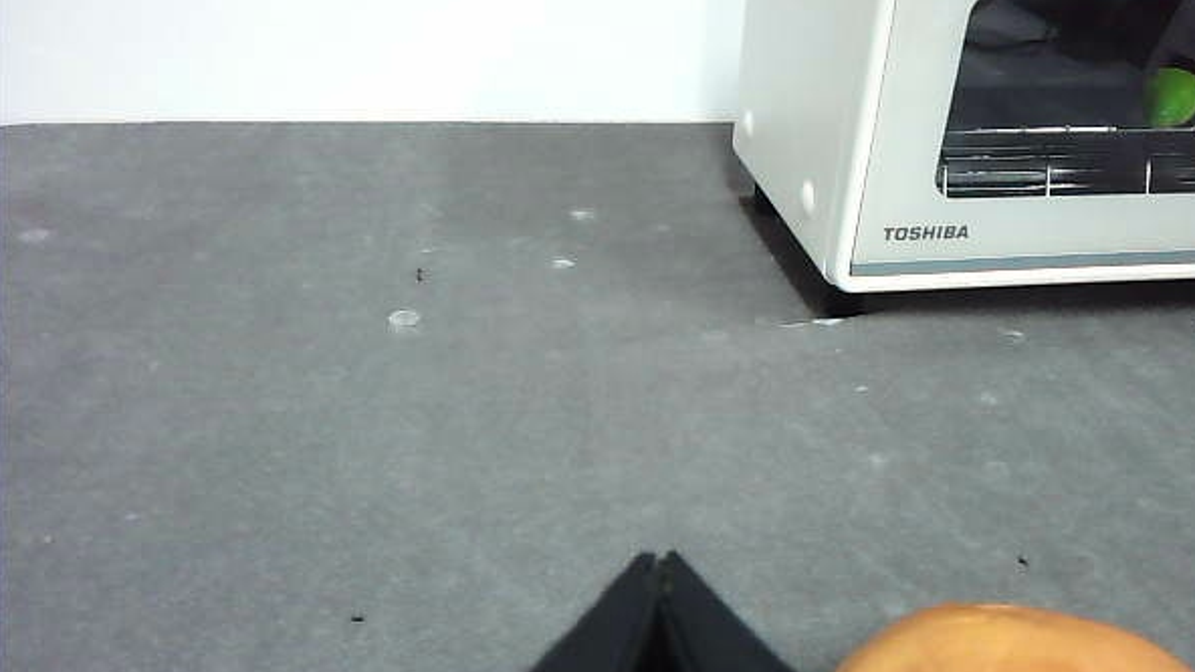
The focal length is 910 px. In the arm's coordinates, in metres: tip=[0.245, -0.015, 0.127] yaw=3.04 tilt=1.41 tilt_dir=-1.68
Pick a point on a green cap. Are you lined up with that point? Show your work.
Green cap: pixel (1173, 97)
Spot straight below the gripper: below the picture
Error right in the picture ≈ 0.224 m
Error up in the picture ≈ 0.319 m
Picture right, in the arm's axes = (cos(yaw), sin(yaw)) = (cos(3.04), sin(3.04)) = (-0.995, 0.101)
Picture up, in the arm's axes = (-sin(yaw), cos(yaw)) = (-0.101, -0.995)
Move = error right · picture right + error up · picture up = 0.224 · (-0.995, 0.101) + 0.319 · (-0.101, -0.995) = (-0.255, -0.295) m
New position = tip + move = (0.245, -0.015) + (-0.255, -0.295) = (-0.010, -0.310) m
Distance to move = √((-0.255)² + (-0.295)²) = 0.390 m
Lined up (within 0.02 m)? 0.390 ≥ 0.02, so no
